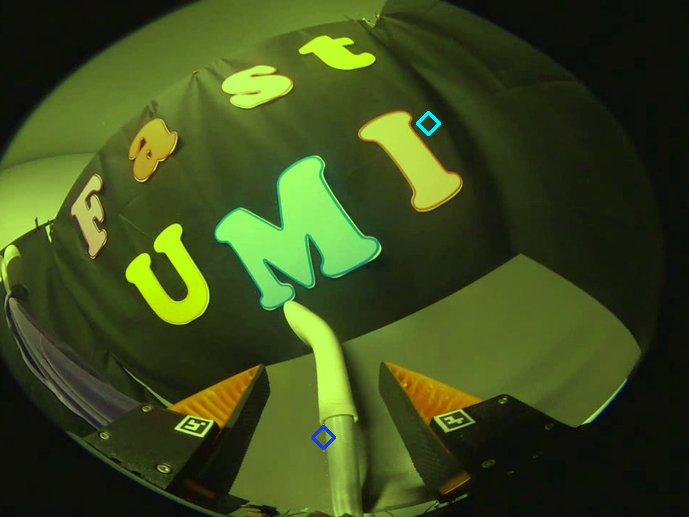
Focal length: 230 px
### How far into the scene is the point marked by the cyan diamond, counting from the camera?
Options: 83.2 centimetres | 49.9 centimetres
49.9 centimetres

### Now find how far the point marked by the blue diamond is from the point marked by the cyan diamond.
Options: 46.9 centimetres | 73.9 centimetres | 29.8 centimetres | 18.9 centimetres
73.9 centimetres

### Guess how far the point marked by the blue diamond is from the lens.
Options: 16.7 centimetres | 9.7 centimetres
16.7 centimetres

